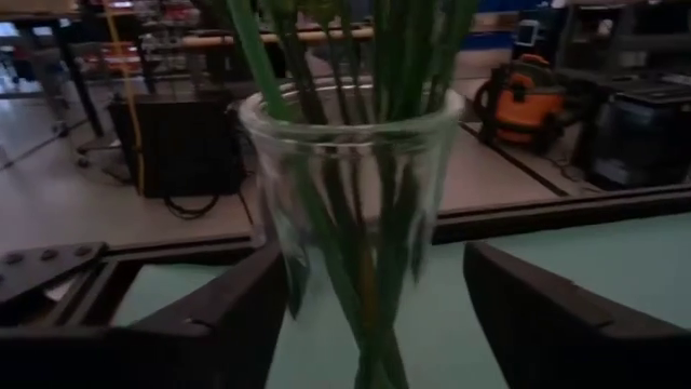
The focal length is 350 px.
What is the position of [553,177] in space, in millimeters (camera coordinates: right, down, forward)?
(1317, -127, 2224)

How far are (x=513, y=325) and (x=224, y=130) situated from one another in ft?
6.832

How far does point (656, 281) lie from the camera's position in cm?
21.5

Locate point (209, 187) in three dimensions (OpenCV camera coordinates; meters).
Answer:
(-0.843, -0.062, 2.136)

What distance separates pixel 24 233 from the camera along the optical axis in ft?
6.048

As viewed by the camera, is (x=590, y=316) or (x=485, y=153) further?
(x=485, y=153)

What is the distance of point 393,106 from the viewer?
0.085 metres

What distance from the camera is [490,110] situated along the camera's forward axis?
2.704m

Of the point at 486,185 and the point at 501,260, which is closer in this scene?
the point at 501,260

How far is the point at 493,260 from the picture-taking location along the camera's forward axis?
0.292ft

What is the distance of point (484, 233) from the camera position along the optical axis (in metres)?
0.264

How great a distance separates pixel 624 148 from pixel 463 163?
90.7 cm

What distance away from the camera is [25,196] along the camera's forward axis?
7.342ft

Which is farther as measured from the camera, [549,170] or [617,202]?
[549,170]

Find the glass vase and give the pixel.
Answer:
(351, 205)

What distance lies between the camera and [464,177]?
2.287 meters

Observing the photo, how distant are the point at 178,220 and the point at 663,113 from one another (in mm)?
2599

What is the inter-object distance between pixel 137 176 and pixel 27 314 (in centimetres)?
221.6
